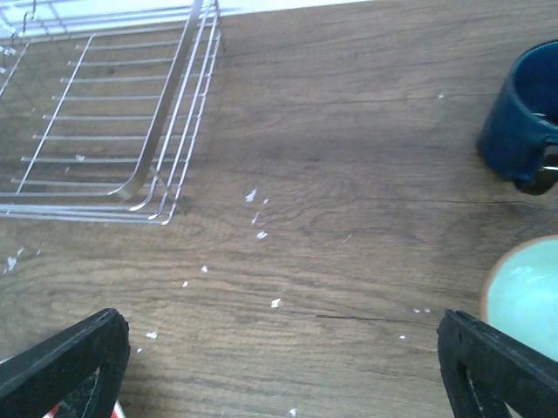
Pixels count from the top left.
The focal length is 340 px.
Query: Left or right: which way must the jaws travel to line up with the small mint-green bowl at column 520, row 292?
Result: Right.
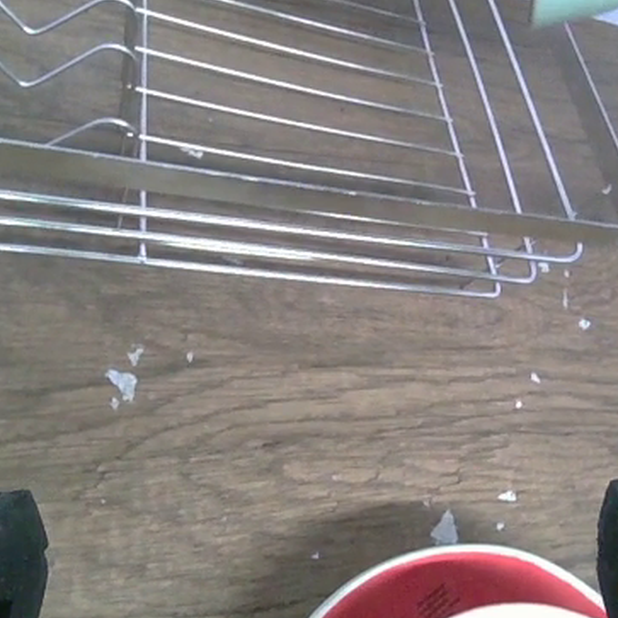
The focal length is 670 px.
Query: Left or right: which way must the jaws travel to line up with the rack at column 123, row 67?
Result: Left.
